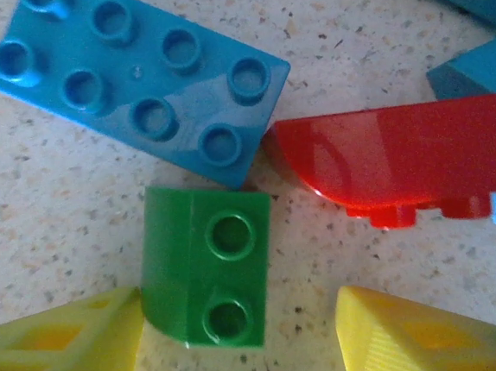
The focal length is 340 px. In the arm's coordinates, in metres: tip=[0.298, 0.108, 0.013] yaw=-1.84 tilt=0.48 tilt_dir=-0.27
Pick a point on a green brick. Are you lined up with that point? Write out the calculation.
Green brick: pixel (206, 237)
Going straight down, the gripper lands at: (238, 304)
Gap right in the picture: about -0.006 m
Gap up in the picture: about 0.022 m
Picture right, in the arm's axes = (cos(yaw), sin(yaw)) = (cos(-1.84), sin(-1.84)) = (-0.266, -0.964)
Picture up, in the arm's axes = (-sin(yaw), cos(yaw)) = (0.964, -0.266)
Move = gap right * picture right + gap up * picture up = -0.006 * (-0.266, -0.964) + 0.022 * (0.964, -0.266) = (0.023, 0.000) m
Target = tip + move = (0.298, 0.108) + (0.023, 0.000) = (0.321, 0.108) m
Length of the move = sqrt(0.023^2 + 0.000^2) = 0.023 m
Lined up (within 0.02 m)? 0.023 >= 0.02, so no
